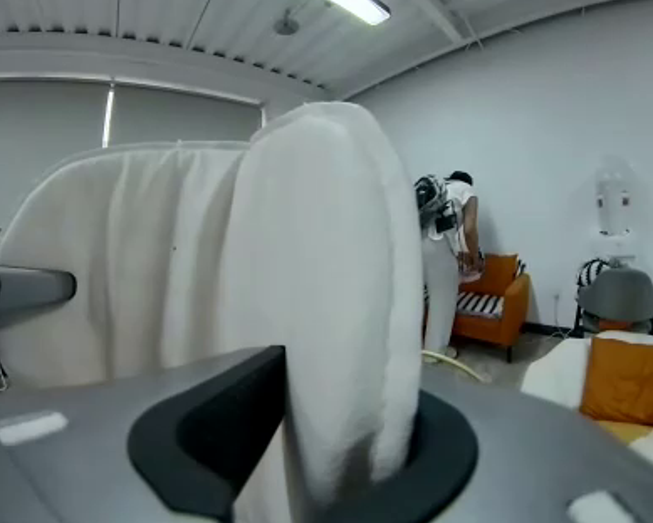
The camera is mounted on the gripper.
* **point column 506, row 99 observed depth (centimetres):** 179.6
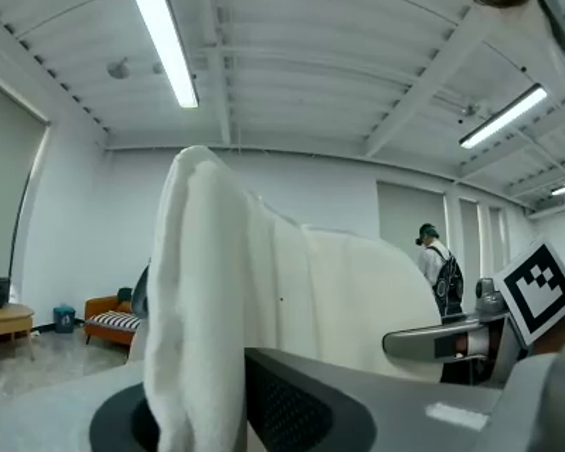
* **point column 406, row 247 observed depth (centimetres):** 323.3
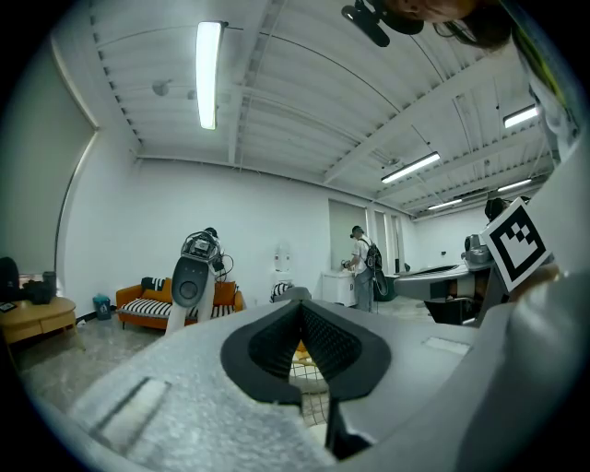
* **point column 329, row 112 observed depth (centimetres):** 152.4
